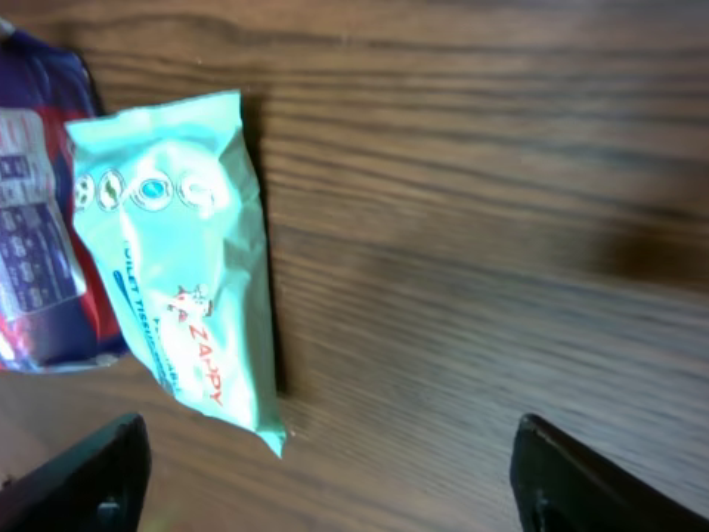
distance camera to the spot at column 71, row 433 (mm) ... 309
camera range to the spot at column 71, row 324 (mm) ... 176
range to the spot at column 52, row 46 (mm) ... 180
